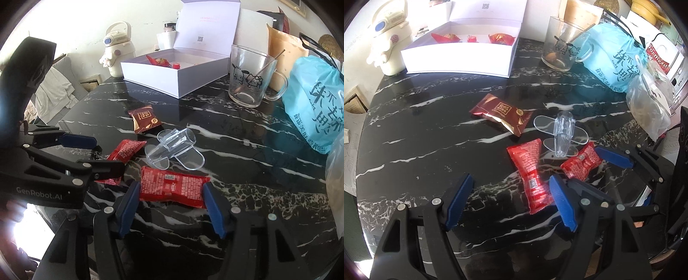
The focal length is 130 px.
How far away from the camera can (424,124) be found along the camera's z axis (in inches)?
5.68

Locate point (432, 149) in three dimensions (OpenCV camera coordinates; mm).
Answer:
(-90, 13, 132)

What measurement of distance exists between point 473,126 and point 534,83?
0.129m

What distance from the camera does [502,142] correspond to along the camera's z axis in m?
0.148

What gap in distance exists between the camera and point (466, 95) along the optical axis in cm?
17.5

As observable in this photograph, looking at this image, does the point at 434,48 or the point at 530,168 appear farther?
the point at 434,48

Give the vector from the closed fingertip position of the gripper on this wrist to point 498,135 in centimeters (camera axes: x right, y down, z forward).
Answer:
(-1.5, -3.8, 2.2)

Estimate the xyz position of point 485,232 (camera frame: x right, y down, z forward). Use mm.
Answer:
(-25, 90, 101)

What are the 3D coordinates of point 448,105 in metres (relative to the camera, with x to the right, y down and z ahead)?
(-0.086, -0.045, 0.163)

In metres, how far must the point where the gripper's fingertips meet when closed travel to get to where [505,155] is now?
0.021

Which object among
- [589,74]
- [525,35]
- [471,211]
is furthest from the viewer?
[525,35]

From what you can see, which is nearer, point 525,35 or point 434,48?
point 434,48

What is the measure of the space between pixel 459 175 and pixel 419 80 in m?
0.194

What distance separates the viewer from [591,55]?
250 mm

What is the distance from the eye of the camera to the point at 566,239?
0.339ft

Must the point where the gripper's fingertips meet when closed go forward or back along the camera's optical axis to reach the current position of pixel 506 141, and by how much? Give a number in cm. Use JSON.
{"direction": "forward", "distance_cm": 1.9}

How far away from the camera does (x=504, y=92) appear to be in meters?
0.187

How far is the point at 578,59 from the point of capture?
239 mm

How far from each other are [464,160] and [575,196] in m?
0.110

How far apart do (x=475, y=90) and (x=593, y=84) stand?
261 millimetres

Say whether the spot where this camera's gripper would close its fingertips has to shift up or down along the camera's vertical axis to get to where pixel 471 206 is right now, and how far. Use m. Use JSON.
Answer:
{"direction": "down", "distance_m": 0.031}

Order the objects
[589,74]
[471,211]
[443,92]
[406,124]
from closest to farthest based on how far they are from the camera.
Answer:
[471,211] < [406,124] < [443,92] < [589,74]

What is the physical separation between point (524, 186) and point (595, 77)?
0.335m

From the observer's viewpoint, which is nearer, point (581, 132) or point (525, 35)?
point (581, 132)

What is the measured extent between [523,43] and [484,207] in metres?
0.390

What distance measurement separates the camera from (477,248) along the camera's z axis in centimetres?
9.1

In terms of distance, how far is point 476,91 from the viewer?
0.595ft
